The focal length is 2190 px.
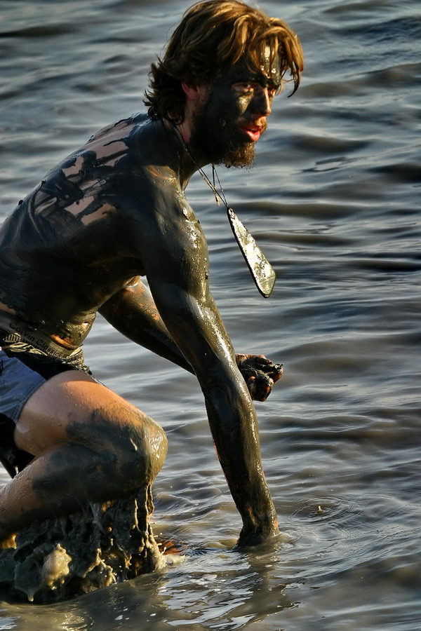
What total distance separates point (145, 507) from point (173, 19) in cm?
1934

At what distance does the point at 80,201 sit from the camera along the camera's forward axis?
270 inches

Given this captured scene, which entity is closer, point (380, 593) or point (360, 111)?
point (380, 593)

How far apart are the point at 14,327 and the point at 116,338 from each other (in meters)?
5.09

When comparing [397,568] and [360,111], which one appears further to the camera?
[360,111]

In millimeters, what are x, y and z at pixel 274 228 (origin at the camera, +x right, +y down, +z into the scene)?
(443, -609, 15258)

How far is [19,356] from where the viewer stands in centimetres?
705

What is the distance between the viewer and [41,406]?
6.70m

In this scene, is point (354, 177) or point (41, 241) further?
point (354, 177)

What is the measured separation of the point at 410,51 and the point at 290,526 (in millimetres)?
15010

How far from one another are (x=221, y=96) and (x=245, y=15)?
11.0 inches

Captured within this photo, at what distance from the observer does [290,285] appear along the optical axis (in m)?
13.2

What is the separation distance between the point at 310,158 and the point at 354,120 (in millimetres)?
1694

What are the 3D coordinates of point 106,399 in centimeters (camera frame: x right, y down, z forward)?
(-32, 26, 670)

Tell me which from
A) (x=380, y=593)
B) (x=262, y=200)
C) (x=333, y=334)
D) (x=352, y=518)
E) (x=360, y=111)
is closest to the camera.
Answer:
(x=380, y=593)

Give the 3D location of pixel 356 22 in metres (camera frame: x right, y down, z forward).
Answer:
(1.59, -3.21, 23.91)

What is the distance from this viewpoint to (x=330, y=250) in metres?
14.2

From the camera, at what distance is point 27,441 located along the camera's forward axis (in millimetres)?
6867

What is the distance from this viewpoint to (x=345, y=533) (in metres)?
7.43

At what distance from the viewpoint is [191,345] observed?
258 inches

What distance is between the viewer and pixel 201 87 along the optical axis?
6836 millimetres

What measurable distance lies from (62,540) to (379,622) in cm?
114

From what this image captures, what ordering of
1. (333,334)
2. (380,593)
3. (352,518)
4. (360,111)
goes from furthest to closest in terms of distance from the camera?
(360,111) > (333,334) > (352,518) > (380,593)
